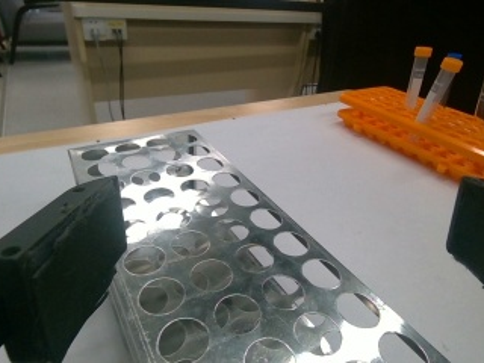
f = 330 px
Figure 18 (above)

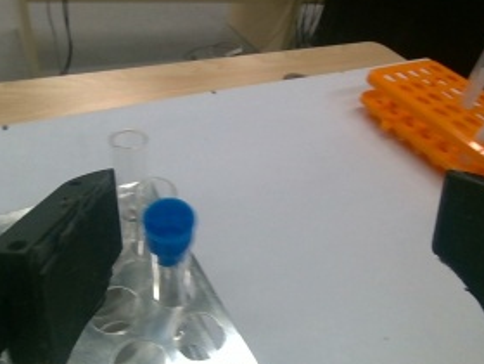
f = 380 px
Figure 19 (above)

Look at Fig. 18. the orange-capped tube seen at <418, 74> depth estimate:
0.448 metres
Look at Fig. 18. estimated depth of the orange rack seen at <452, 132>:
0.403 metres
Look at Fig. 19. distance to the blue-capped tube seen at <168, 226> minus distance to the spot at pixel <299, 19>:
-1.729 metres
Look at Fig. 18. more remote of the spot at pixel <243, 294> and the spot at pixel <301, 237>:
the spot at pixel <301, 237>
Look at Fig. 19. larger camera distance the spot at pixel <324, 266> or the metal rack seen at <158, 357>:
the spot at pixel <324, 266>
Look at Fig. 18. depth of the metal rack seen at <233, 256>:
0.164 metres
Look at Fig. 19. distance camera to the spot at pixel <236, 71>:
0.490 metres
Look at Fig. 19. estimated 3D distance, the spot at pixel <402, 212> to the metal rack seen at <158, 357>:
0.260 metres
